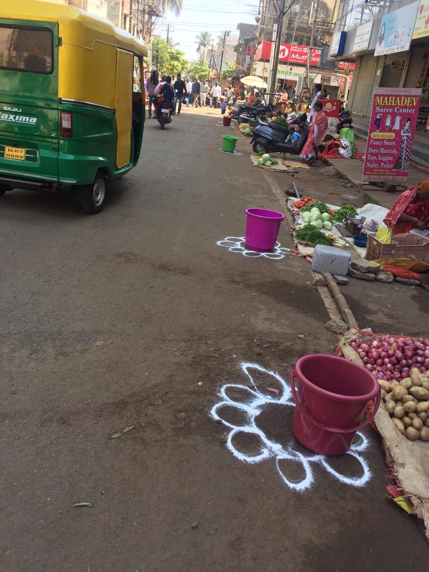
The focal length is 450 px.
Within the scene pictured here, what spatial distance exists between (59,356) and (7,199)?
16.0ft

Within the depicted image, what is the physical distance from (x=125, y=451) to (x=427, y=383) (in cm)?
223

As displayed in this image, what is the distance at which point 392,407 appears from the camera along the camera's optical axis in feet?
10.8

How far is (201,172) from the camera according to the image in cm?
1181

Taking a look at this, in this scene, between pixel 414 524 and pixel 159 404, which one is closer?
pixel 414 524

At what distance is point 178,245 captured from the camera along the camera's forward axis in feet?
21.2

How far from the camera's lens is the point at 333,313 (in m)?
4.90

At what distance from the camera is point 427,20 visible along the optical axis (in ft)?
40.1

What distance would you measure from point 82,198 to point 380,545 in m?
6.08

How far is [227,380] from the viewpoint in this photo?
3.56 m

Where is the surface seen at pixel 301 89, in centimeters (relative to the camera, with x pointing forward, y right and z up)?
(3100, 593, 1339)

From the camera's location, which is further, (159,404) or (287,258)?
(287,258)

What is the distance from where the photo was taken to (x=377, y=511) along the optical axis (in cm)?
257

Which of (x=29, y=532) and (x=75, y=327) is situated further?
(x=75, y=327)

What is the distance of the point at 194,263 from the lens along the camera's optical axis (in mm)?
5871

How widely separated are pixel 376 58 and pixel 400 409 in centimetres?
2211

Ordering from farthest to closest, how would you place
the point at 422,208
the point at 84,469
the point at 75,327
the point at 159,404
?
the point at 422,208 > the point at 75,327 > the point at 159,404 > the point at 84,469

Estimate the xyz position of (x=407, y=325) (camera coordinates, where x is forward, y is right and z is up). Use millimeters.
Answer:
(4965, 2110, -427)

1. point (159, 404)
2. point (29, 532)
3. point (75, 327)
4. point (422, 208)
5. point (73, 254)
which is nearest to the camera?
point (29, 532)

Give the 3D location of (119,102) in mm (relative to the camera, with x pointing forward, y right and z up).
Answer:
(7297, -1524, 2944)

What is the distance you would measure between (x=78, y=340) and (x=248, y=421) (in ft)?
5.31

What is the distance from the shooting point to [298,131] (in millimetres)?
16219

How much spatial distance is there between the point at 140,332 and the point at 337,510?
2209 millimetres
